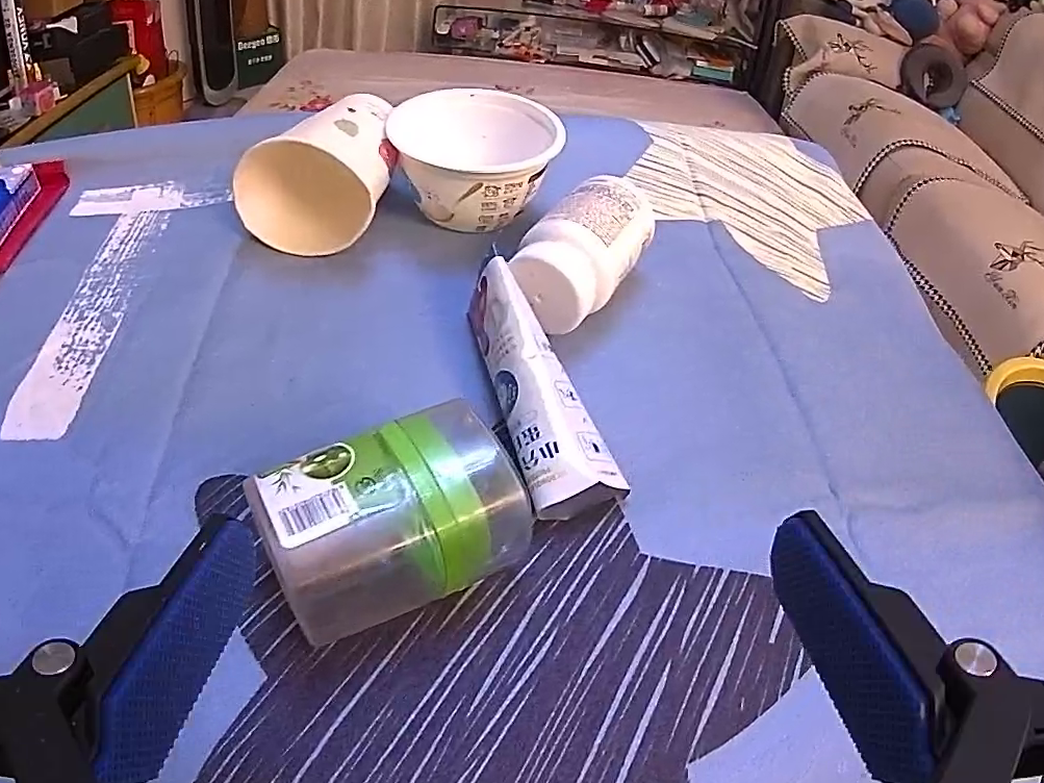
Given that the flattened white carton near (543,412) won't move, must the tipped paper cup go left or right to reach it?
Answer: right
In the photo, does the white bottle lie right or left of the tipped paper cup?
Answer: right
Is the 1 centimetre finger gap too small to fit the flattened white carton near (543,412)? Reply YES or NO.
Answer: YES
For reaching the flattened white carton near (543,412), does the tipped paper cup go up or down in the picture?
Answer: down
